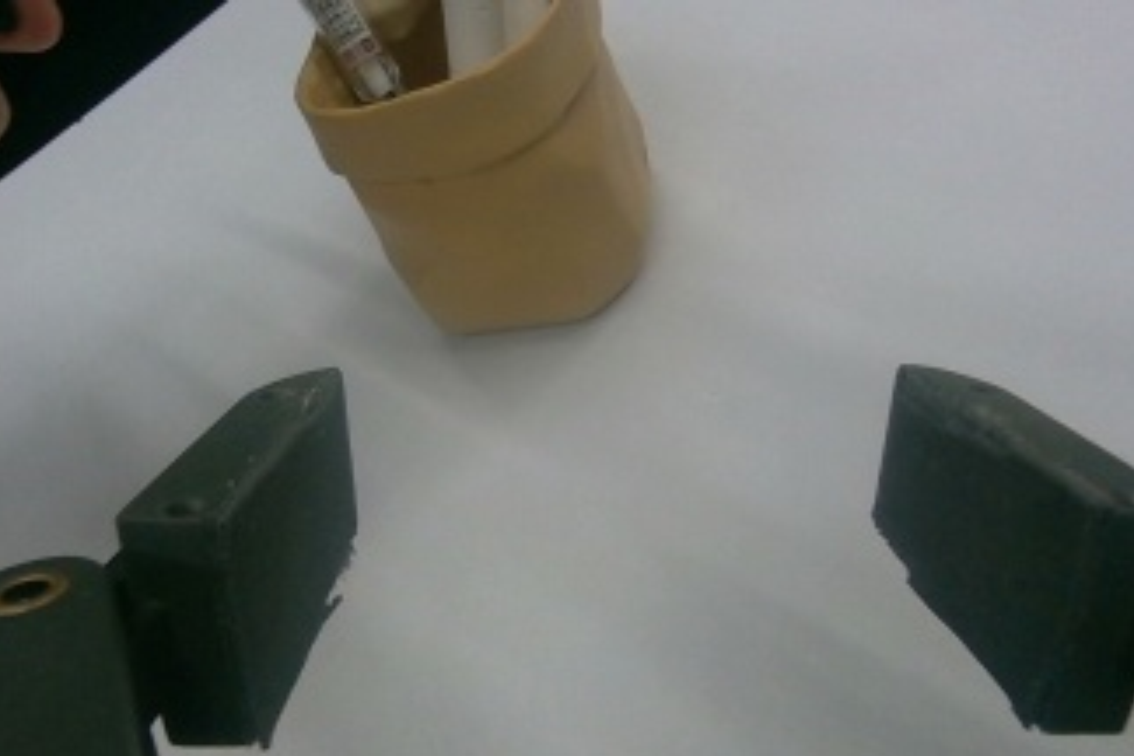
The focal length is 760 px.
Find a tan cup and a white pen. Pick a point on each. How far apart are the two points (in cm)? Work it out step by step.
Tan cup: at (495, 166), depth ≈ 16.0 cm
White pen: at (365, 61), depth ≈ 17.5 cm
Offset across the image ≈ 4.3 cm
Depth offset = 17.5 - 16.0 = 1.5 cm
Distance = √(offset across the image² + depth offset²) = √(4.3² + 1.5²) = 4.6 cm
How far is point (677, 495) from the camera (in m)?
0.168
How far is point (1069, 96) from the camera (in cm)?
19.9
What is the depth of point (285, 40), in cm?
38.0
